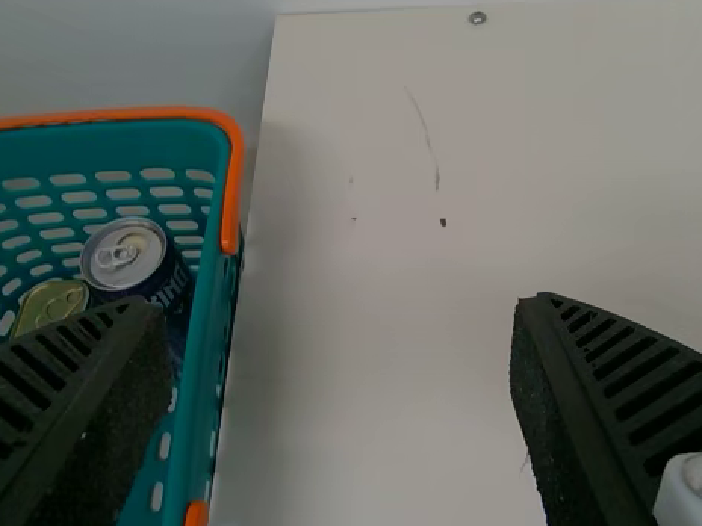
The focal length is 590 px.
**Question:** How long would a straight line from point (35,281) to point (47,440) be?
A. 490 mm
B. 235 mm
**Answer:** A. 490 mm

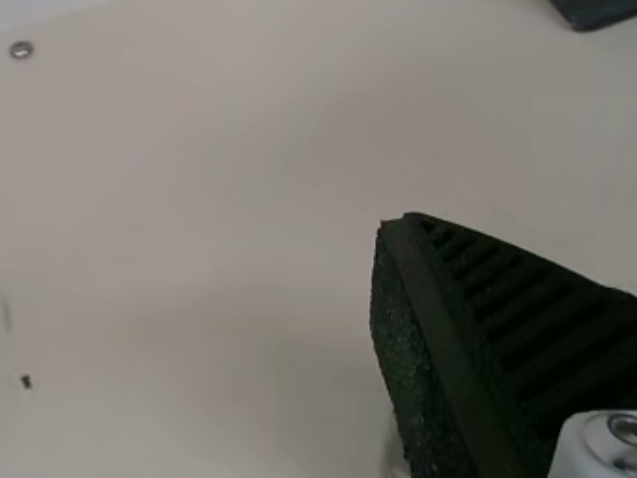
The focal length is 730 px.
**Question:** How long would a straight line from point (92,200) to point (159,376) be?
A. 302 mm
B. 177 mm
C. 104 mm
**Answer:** C. 104 mm

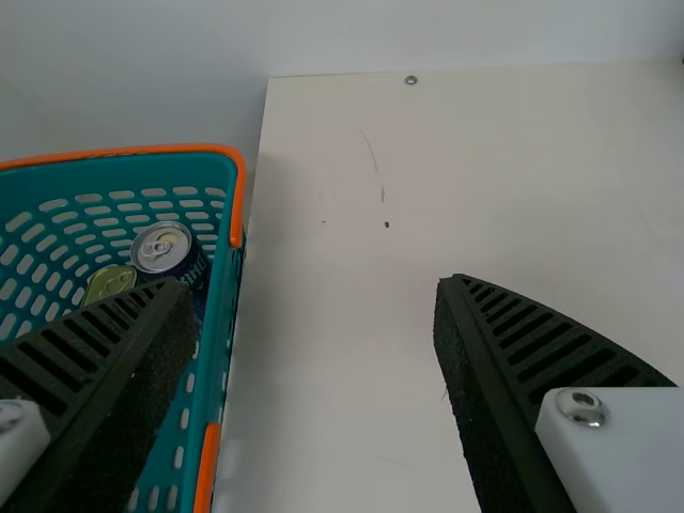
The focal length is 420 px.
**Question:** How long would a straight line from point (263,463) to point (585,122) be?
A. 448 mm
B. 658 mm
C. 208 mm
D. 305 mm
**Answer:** A. 448 mm

